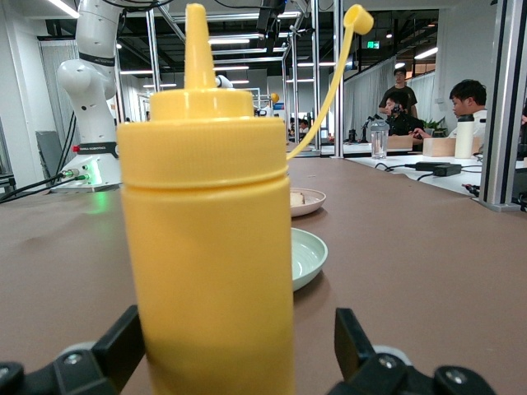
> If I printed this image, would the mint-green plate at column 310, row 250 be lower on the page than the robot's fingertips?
no
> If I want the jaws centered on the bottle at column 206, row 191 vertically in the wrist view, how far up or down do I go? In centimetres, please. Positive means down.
-6.9
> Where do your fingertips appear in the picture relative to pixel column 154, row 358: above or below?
above
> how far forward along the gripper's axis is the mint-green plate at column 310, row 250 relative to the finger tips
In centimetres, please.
21.9
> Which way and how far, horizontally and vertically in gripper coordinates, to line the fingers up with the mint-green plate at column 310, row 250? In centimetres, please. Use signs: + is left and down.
-6.7, 2.8
